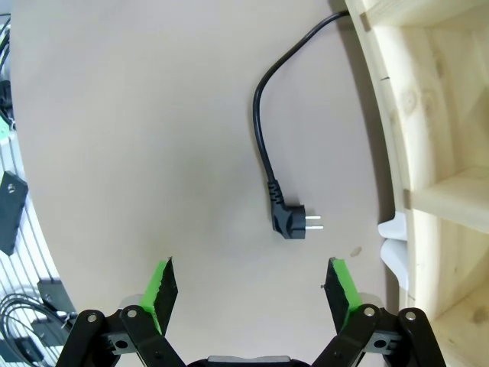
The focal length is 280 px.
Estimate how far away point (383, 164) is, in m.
0.306
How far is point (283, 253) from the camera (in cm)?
30.2
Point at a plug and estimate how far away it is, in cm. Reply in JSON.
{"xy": [289, 218], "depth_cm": 27.1}
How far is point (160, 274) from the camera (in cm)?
12.0
